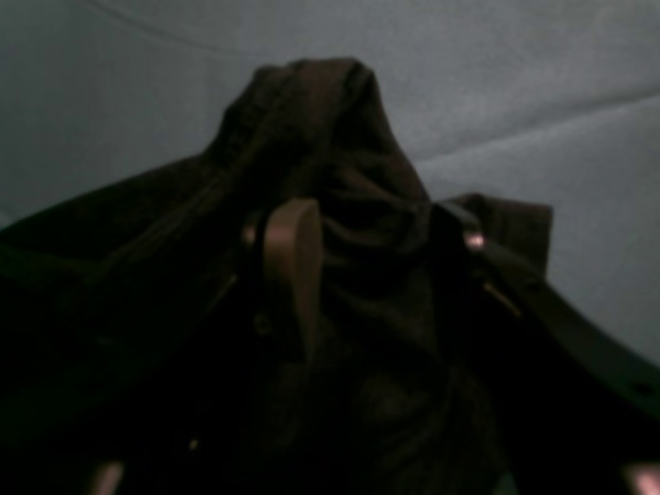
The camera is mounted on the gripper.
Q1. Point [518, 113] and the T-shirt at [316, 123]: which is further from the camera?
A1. Point [518, 113], I'd say.

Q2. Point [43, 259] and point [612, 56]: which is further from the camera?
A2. Point [612, 56], I'd say.

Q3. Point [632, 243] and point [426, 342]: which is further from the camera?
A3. Point [632, 243], I'd say.

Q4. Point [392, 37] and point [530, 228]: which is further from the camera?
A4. Point [392, 37], I'd say.

